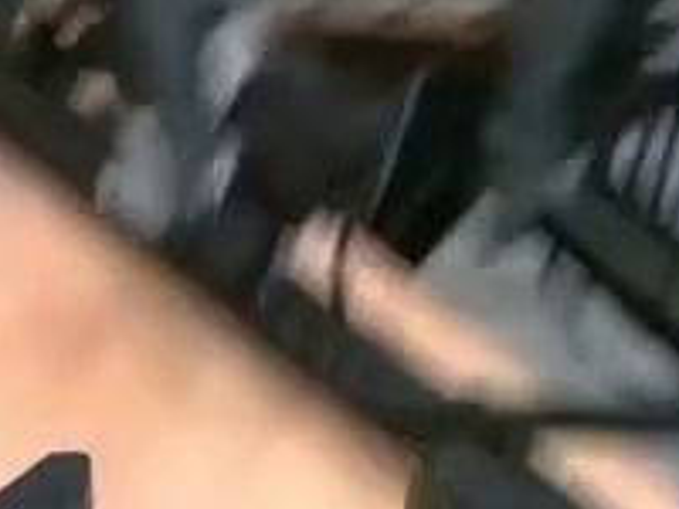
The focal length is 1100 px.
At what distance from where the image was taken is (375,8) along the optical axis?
10.82 inches

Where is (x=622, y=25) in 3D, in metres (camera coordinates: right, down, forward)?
(0.060, -0.050, 0.256)

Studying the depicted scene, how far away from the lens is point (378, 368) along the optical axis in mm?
643

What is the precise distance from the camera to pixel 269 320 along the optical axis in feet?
2.05

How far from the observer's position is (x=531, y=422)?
0.61 metres

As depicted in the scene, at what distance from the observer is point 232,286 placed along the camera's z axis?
2.058ft

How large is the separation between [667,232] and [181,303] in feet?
1.42

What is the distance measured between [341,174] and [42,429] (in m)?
0.22

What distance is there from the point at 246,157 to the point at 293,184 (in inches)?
1.25

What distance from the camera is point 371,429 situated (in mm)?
632

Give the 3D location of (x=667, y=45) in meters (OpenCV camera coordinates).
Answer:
(0.073, -0.047, 0.270)

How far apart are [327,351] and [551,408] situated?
0.404 feet

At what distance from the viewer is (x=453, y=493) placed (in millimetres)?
95

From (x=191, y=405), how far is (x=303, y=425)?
75 mm

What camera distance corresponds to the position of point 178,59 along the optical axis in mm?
251

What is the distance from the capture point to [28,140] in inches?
24.46

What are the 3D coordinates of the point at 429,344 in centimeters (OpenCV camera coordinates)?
(5.5, 5.9, 73.5)
